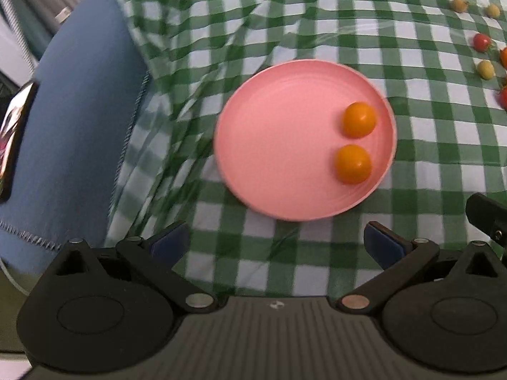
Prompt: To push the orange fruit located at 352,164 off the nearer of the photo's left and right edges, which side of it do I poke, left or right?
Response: left

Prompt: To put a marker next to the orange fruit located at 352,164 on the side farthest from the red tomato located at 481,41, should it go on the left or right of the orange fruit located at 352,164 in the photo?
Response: left

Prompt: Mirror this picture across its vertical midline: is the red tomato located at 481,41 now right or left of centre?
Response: left

